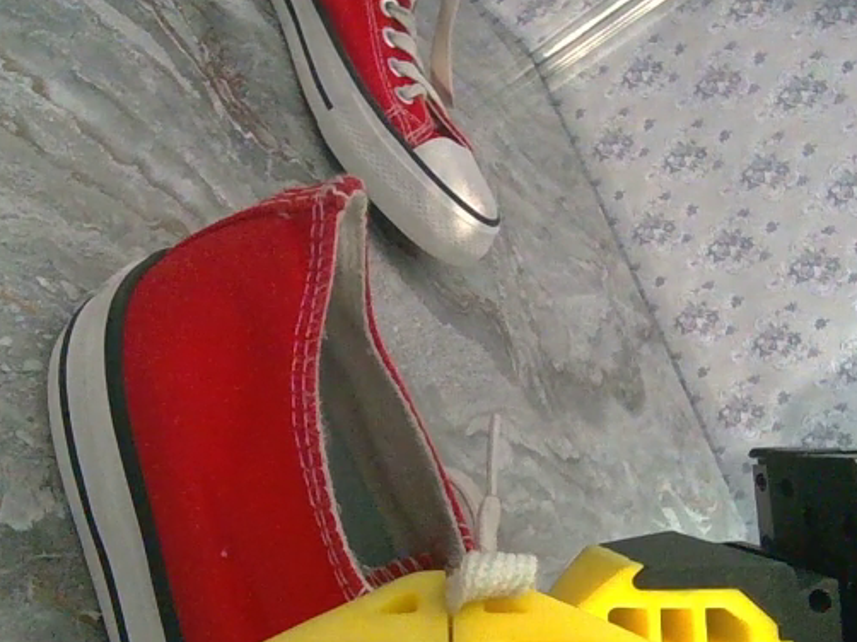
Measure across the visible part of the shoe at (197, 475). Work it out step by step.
Real span ≈ 7.4 cm
Endpoints: (75, 514), (412, 408)
Span in pixels = √((412 - 75)² + (514 - 408)²) = 353 px
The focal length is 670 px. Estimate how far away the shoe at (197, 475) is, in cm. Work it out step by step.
Depth = focal length · real span / span in pixels = 670 · 7.4 / 353 = 14.0 cm
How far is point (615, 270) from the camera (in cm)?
66.3
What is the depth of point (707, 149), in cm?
75.2
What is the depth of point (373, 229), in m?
0.301
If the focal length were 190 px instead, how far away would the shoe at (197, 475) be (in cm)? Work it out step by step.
Depth = focal length · real span / span in pixels = 190 · 7.4 / 353 = 4.0 cm
